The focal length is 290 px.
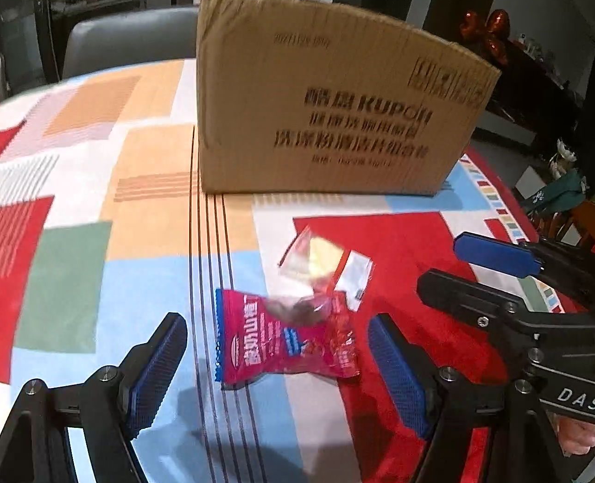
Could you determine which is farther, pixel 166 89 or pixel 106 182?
pixel 166 89

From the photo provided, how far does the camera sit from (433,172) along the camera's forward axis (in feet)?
0.80

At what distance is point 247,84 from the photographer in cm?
14.8

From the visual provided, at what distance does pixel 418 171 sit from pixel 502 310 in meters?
0.18

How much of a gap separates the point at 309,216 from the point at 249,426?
159mm

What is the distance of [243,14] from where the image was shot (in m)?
0.11

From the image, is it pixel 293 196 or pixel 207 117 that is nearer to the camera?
pixel 207 117

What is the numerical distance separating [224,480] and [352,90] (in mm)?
240

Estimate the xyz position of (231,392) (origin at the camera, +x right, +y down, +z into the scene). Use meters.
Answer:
(-0.034, 0.082, 0.136)

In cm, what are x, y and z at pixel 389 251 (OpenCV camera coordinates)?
(7.4, 0.8, 22.1)

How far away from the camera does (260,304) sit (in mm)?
154

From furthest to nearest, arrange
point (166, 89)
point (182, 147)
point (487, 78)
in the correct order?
point (166, 89) > point (182, 147) > point (487, 78)

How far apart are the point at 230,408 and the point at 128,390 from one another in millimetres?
84

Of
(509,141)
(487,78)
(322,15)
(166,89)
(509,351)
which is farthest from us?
(509,141)

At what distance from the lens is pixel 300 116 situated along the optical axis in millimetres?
175

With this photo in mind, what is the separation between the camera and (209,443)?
11.6 cm

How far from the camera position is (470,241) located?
5.94 inches

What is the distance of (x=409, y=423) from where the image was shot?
0.234ft

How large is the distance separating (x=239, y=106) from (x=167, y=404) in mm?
179

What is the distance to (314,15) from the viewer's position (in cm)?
12.0

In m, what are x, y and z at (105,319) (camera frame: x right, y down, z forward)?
(-0.118, 0.049, 0.142)

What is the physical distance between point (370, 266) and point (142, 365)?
16.9cm

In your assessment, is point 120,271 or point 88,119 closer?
point 120,271
